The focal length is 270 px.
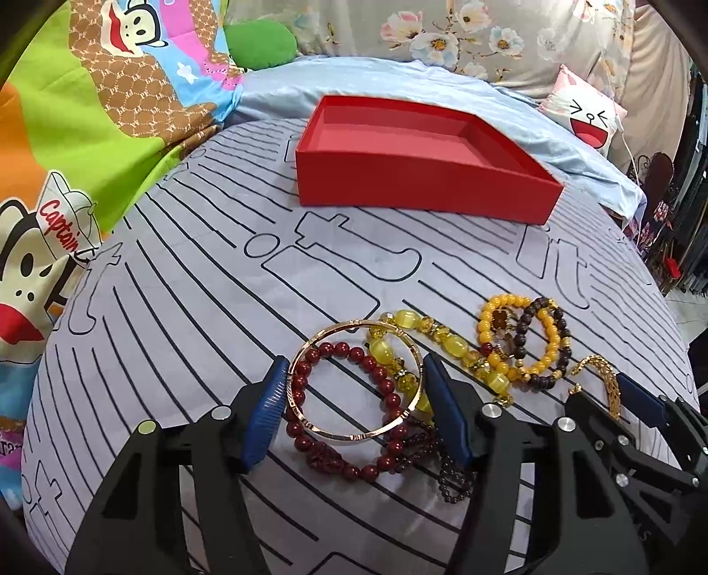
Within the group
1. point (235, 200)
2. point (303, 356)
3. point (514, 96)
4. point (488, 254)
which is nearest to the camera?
point (303, 356)

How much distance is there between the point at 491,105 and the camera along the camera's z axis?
54.7cm

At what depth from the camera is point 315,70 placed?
2.078 feet

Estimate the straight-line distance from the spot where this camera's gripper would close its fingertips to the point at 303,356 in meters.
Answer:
0.025

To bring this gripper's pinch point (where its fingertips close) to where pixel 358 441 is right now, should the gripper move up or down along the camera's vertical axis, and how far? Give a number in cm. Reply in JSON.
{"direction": "down", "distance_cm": 3.4}

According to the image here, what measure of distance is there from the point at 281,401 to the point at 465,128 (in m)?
0.448

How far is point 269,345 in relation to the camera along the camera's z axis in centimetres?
13.6

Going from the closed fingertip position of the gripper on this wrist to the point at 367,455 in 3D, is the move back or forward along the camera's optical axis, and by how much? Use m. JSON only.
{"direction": "back", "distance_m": 0.026}

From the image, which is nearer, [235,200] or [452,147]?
[235,200]

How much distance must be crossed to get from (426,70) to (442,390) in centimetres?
121.7

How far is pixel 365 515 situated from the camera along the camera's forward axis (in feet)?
0.281

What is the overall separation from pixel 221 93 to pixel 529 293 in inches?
22.98

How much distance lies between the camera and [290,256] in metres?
0.176

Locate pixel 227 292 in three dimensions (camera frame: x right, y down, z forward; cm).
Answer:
(-7.8, 0.3, 15.4)

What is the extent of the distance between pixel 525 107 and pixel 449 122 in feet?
2.728

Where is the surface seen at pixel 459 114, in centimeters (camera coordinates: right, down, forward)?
(16.4, -27.1, 34.1)

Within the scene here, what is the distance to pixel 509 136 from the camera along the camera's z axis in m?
0.441

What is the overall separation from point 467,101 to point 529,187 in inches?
19.49

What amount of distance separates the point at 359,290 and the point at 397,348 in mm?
42

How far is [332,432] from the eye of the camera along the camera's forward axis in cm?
11.1

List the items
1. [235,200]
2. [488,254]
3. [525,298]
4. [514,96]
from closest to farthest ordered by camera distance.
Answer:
[525,298] → [488,254] → [235,200] → [514,96]

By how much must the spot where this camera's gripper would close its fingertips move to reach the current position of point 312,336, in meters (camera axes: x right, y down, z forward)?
(-0.022, -0.009, 0.009)

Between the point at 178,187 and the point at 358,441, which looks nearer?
the point at 358,441

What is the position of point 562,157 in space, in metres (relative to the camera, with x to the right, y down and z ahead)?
(0.494, -0.309, 0.449)

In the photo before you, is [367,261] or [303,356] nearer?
[303,356]

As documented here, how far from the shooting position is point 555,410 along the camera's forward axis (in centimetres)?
11.5

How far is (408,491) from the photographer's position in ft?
0.306
